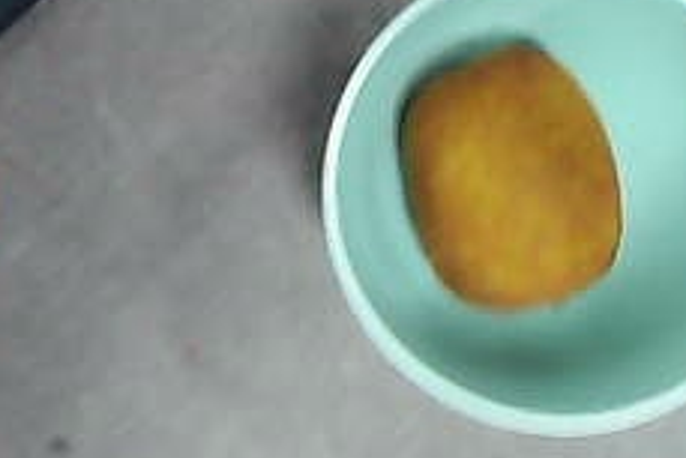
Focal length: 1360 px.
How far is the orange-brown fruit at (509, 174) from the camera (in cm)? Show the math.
Physical span ≈ 6.9 cm
Edges: (476, 56), (547, 306)
Apparent span = √((547 - 476)² + (306 - 56)²) = 260 px
Depth = focal length × physical span / apparent span = 1360 × 6.9 / 260 = 36.1 cm
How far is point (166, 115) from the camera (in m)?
0.390
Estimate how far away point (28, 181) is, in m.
0.386
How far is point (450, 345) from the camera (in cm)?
36.4
